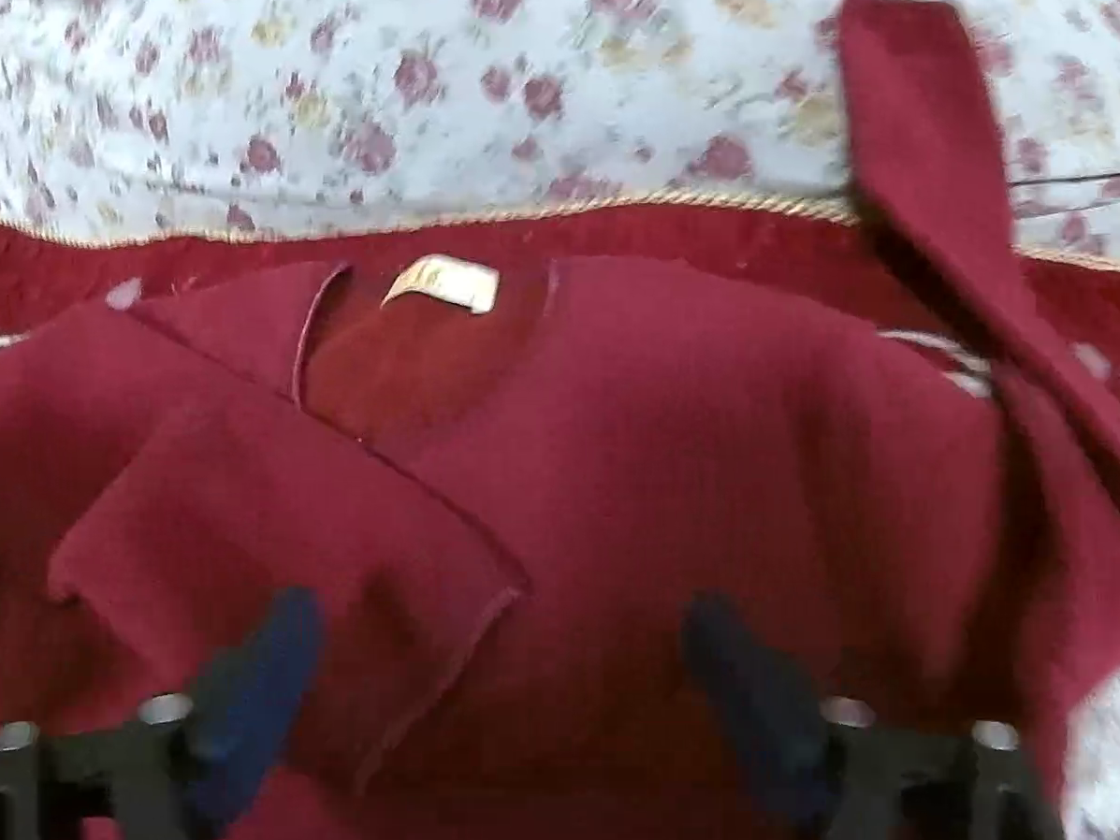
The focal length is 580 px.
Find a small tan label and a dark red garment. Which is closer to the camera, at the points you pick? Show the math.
Small tan label: at (467, 284), depth ≈ 21.9 cm
Dark red garment: at (509, 813), depth ≈ 11.0 cm
Depths: 11.0 < 21.9
Closer to the camera: dark red garment
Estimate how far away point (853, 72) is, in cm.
17.9
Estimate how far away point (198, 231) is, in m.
0.343
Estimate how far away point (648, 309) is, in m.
0.186
